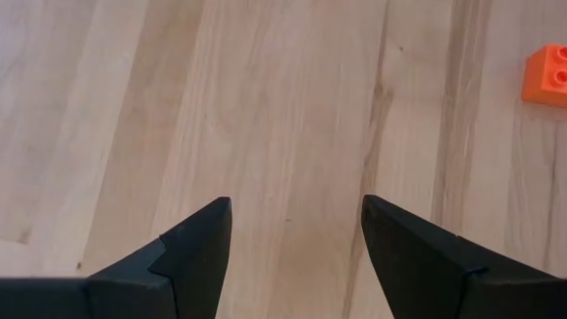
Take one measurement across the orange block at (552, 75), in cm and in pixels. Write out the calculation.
Physical size ≈ 3.7 cm
Edges: (549, 104), (557, 44)
Size in pixels = √((557 - 549)² + (104 - 44)²) = 61 px
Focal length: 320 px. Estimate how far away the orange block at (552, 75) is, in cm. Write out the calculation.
Depth = focal length · physical size / size in pixels = 320 · 3.7 / 61 = 19.4 cm
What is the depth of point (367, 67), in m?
0.228
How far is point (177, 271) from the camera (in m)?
0.060
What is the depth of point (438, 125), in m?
0.216
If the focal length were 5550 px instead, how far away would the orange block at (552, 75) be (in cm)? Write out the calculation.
Depth = focal length · physical size / size in pixels = 5550 · 3.7 / 61 = 336.6 cm
